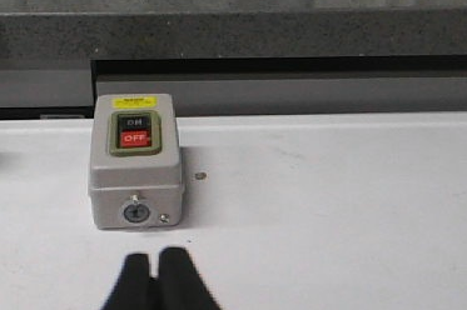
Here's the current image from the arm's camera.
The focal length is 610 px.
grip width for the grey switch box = 0.057 metres
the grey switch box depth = 0.376 metres
